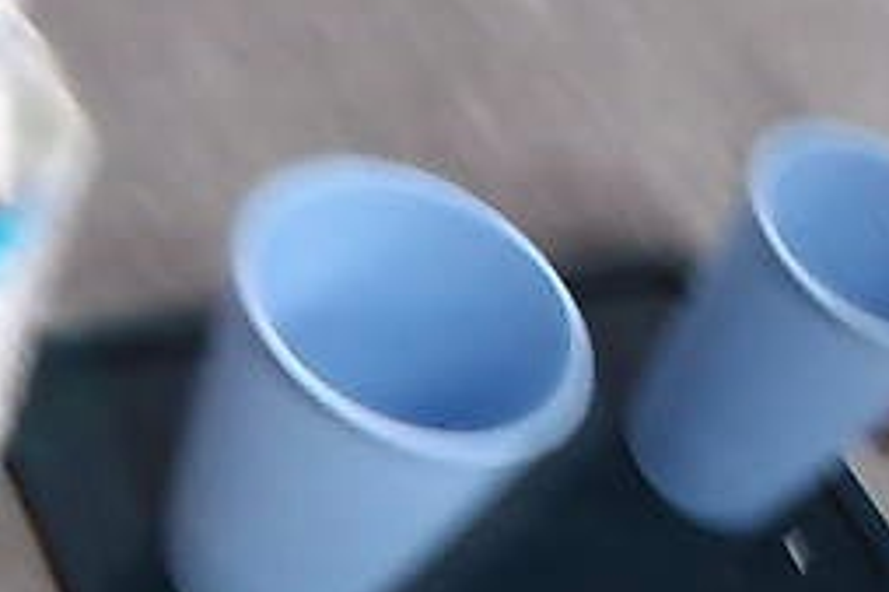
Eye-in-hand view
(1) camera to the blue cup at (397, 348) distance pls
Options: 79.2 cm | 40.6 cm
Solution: 40.6 cm
